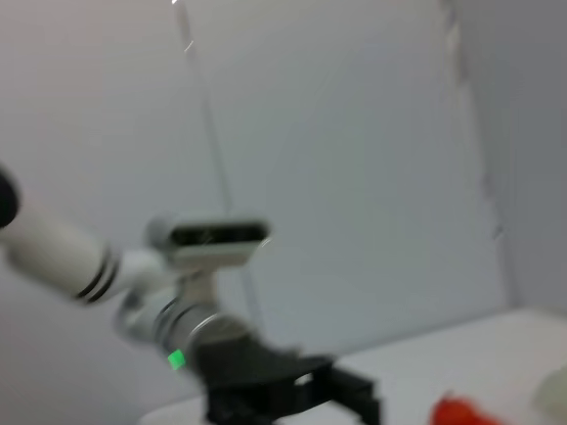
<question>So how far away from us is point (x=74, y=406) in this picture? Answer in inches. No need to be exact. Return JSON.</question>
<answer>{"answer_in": 32}</answer>
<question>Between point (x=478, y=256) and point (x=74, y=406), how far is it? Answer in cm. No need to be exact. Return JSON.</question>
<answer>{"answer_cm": 62}</answer>
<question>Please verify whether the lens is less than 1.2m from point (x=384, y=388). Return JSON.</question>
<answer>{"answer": true}</answer>
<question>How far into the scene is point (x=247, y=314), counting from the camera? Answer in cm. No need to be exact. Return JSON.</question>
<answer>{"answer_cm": 88}</answer>
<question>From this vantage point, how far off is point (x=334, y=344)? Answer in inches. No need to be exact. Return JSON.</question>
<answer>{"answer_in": 36}</answer>
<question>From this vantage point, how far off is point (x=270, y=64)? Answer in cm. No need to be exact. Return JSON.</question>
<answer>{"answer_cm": 89}</answer>
